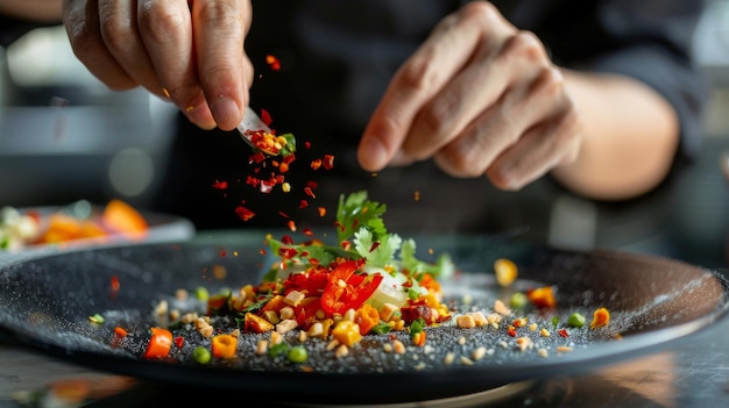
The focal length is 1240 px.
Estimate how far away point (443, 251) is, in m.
0.870
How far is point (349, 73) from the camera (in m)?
1.071
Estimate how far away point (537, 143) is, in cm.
85.2
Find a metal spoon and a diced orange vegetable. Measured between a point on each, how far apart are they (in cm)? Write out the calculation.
Metal spoon: at (253, 128), depth ≈ 69.7 cm
Diced orange vegetable: at (124, 219), depth ≈ 99.0 cm
Difference across the image ≈ 14.0 cm
Depth difference = 99.0 - 69.7 = 29.3 cm
Distance = sqrt(difference across the image^2 + depth difference^2) = sqrt(14.0^2 + 29.3^2) = 32.5 cm
